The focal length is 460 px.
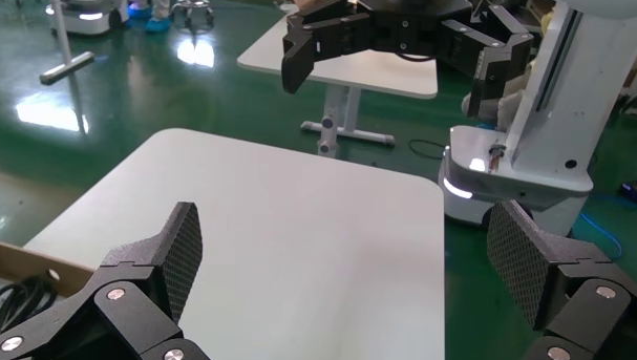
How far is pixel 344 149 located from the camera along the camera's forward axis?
247.6cm

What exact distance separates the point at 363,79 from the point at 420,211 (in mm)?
635

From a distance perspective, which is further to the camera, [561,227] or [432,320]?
[561,227]

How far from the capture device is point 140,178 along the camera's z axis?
805 mm

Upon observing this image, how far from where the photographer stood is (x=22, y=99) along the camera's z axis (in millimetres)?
2587

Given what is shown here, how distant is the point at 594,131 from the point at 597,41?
349 millimetres

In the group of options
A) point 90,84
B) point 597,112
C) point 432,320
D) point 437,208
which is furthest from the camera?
point 90,84

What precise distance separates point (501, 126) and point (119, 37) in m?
2.963

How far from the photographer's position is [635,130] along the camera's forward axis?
10.361ft

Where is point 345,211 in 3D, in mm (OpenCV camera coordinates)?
(46, 54, 782)

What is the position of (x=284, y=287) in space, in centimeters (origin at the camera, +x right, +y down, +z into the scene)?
(-4.6, 14.8, 62.7)

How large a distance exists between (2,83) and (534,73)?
9.562 feet

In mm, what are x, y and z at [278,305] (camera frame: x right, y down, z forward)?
(-53, 166, 598)

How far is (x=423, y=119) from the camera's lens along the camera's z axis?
2884 millimetres

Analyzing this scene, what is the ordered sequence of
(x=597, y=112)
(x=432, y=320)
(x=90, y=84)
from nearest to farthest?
(x=432, y=320), (x=597, y=112), (x=90, y=84)

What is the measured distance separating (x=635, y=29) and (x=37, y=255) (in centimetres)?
180.8

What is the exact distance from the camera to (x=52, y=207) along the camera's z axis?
1851 mm

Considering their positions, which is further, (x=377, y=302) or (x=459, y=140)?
(x=459, y=140)

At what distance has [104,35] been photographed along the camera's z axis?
3.598 m

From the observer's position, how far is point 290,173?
2.832 feet

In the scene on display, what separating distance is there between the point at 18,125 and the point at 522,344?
255.6cm

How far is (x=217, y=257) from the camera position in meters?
0.661
